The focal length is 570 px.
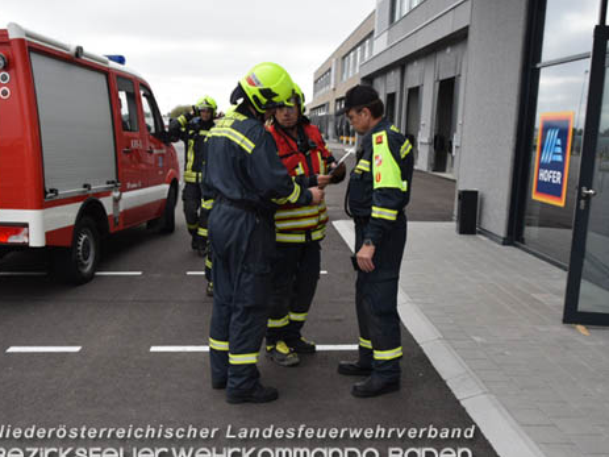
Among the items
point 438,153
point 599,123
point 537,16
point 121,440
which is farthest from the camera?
point 438,153

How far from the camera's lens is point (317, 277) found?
448 cm

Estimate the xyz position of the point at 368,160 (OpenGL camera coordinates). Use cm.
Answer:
(42, 45, -379)

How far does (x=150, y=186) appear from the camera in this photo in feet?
28.0

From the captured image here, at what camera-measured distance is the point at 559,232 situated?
7484 mm

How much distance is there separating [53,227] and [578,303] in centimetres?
503

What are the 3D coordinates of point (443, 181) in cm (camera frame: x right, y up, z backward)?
(496, 169, -2070)

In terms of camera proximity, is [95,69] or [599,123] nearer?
[599,123]

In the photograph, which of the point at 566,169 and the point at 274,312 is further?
the point at 566,169

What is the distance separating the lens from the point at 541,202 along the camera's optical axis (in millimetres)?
8002

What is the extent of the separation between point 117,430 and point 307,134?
94.0 inches

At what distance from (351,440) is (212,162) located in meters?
1.89

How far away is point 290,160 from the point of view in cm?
410

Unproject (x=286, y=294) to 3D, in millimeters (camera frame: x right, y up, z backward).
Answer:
(-141, -496, -4320)

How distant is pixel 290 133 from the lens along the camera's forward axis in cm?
417

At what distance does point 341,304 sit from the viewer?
19.7 feet

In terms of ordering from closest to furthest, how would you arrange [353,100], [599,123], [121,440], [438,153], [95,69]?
[121,440] < [353,100] < [599,123] < [95,69] < [438,153]

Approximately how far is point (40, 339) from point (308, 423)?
2630 millimetres

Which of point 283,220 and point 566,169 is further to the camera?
point 566,169

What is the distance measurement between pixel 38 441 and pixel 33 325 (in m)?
2.16

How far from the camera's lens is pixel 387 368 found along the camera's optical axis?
390 cm

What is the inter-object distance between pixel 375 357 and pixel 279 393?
2.30 feet

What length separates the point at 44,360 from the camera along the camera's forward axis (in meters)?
4.36
